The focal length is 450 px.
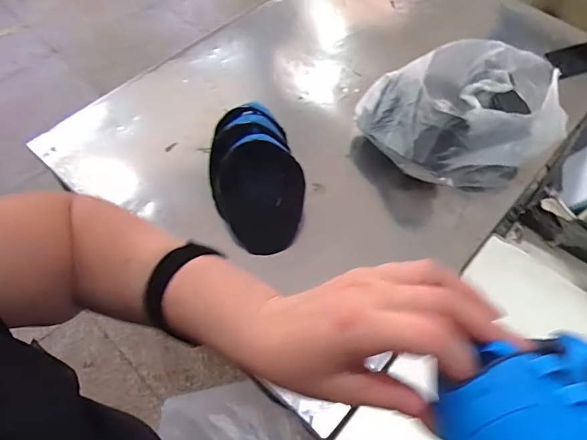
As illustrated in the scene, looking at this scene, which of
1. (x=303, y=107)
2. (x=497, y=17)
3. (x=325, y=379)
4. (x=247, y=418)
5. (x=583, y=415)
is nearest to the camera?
(x=583, y=415)

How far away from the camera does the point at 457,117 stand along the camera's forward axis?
0.701 metres

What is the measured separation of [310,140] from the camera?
1.050 metres

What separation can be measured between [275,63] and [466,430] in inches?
37.13

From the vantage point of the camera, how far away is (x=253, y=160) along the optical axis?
787 millimetres

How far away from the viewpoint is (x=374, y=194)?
0.842 m

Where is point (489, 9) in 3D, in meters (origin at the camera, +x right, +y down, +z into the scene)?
(0.535, -0.575, 1.227)

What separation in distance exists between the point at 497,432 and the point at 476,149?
630 mm

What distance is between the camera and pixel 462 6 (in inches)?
48.25

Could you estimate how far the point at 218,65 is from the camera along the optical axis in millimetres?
1049

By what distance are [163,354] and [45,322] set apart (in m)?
1.102

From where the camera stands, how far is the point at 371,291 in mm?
256

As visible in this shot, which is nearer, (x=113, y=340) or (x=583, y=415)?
(x=583, y=415)

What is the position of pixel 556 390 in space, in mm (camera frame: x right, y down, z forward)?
(112, 72, 191)

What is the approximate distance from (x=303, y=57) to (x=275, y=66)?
0.071 meters

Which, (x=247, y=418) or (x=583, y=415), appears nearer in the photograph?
(x=583, y=415)

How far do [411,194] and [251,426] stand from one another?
500 millimetres

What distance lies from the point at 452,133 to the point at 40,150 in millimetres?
796

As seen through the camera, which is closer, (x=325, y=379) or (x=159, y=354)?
(x=325, y=379)

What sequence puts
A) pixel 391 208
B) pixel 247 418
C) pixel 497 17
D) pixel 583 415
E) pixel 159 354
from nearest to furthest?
pixel 583 415 < pixel 247 418 < pixel 391 208 < pixel 497 17 < pixel 159 354

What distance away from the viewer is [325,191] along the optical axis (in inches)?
33.42

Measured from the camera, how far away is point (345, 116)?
100.4 cm

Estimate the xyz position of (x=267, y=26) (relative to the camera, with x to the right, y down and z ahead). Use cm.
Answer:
(-6.1, -45.6, 105.8)
